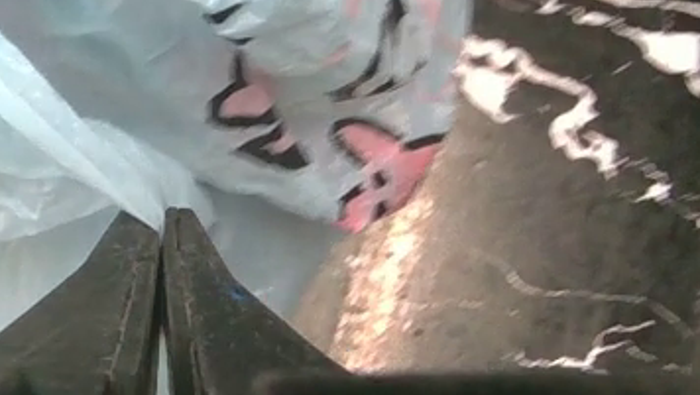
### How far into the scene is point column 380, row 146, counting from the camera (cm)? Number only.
19.5

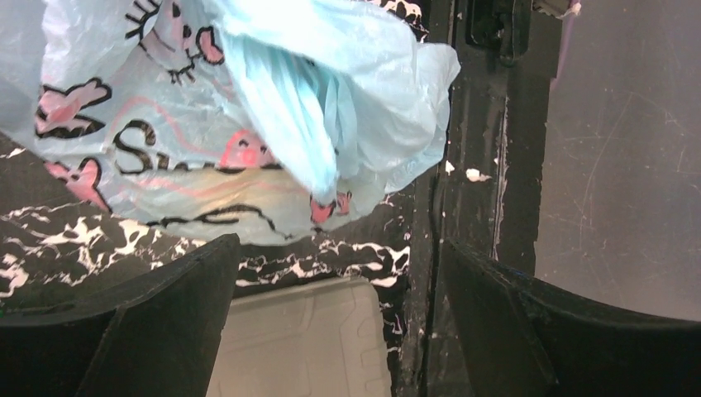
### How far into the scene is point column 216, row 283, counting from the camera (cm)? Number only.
12.3

